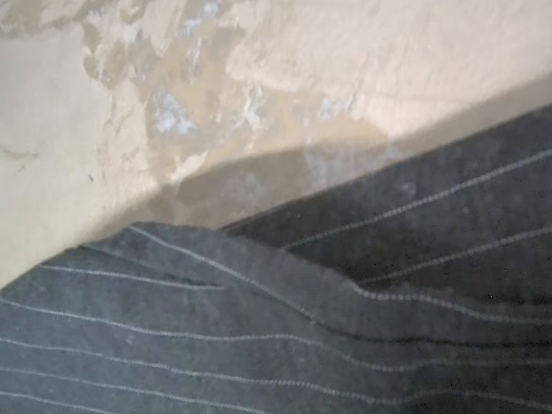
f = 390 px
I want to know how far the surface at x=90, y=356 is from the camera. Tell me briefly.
Its depth is about 158 mm.
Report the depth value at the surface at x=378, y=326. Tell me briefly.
That's 95 mm.
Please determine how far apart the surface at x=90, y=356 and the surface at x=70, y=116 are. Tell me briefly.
Around 106 mm.
